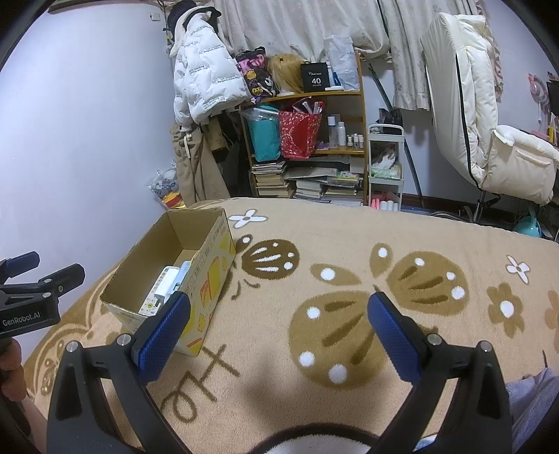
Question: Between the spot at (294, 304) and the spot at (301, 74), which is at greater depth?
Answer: the spot at (301, 74)

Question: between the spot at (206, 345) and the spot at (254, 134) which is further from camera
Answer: the spot at (254, 134)

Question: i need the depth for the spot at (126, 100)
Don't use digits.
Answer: thirty-seven inches

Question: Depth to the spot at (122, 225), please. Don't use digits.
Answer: forty-four inches

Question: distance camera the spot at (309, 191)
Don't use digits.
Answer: fifty inches

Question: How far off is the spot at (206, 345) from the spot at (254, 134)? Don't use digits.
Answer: forty-three inches

